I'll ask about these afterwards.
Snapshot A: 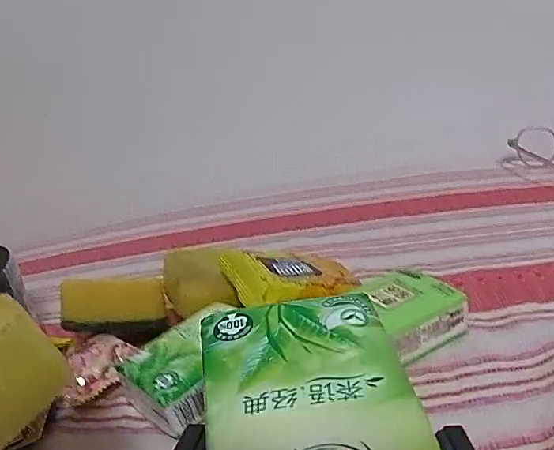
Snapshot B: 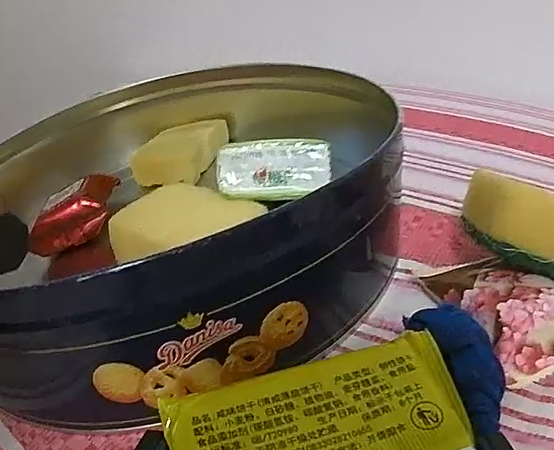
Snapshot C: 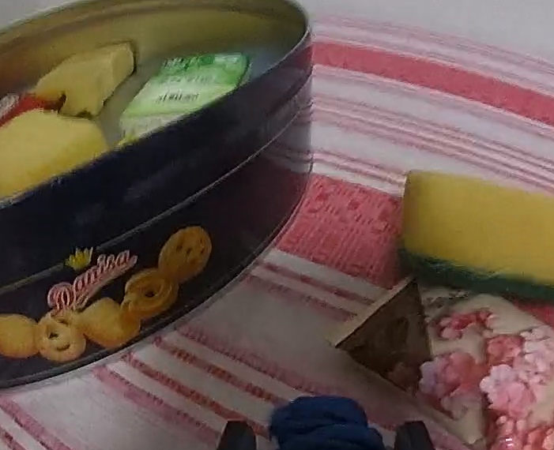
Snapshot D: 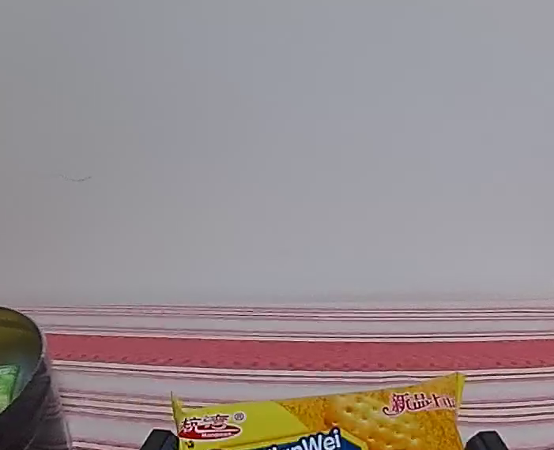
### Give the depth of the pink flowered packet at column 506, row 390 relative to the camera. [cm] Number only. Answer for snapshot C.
10.7

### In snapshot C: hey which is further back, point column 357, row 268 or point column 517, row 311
point column 357, row 268

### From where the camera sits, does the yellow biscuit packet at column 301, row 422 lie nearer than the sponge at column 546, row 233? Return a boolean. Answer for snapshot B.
true

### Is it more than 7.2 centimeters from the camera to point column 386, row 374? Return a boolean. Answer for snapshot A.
true

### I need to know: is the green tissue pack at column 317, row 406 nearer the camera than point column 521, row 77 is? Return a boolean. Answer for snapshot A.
true

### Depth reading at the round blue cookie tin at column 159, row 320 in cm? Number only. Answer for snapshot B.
14.1

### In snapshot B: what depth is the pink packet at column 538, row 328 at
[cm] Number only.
15.3

